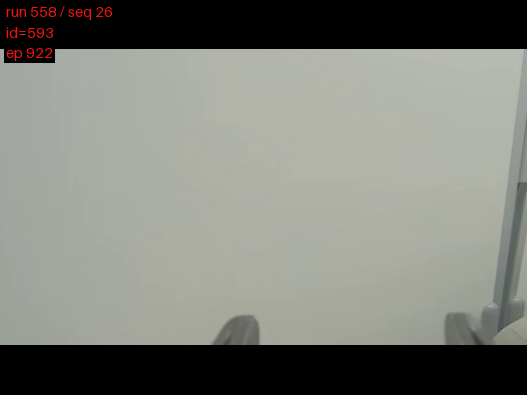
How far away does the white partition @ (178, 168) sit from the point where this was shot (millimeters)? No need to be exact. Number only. 653
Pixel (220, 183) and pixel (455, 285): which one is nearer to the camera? pixel (220, 183)
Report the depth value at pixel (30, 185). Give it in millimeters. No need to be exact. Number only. 611
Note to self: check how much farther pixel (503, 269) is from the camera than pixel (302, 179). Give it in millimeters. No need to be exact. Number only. 160
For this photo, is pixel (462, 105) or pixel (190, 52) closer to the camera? pixel (190, 52)
